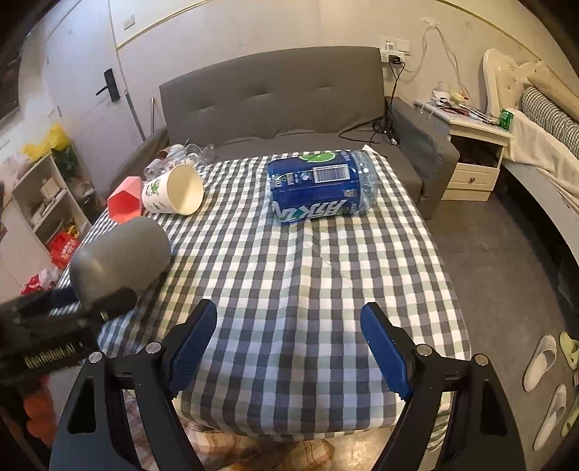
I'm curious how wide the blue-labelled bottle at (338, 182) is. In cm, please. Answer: 6.9 centimeters
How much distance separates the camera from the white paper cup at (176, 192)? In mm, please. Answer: 268 millimeters
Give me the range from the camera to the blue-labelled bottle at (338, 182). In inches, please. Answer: 8.2 inches
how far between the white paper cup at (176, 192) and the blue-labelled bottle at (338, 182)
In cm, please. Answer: 20.9 centimeters
